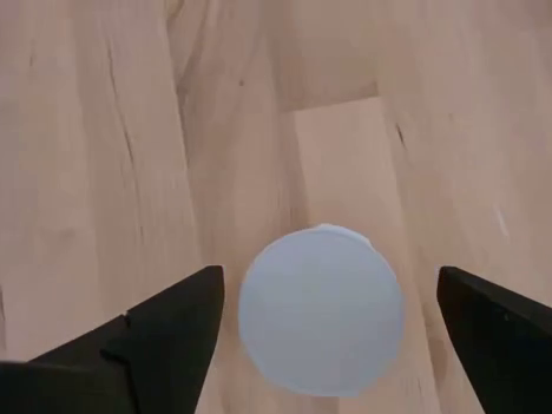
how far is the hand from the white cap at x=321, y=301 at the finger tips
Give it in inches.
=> 0.4
